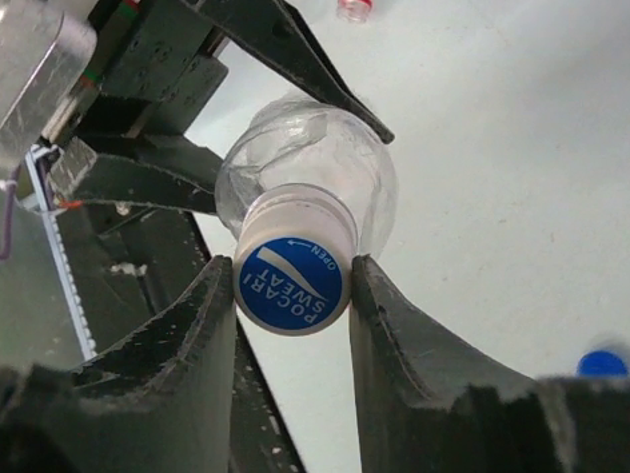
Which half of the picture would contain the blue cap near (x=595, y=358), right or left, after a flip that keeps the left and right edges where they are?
Right

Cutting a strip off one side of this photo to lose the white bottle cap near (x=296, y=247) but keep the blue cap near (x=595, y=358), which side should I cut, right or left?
Left

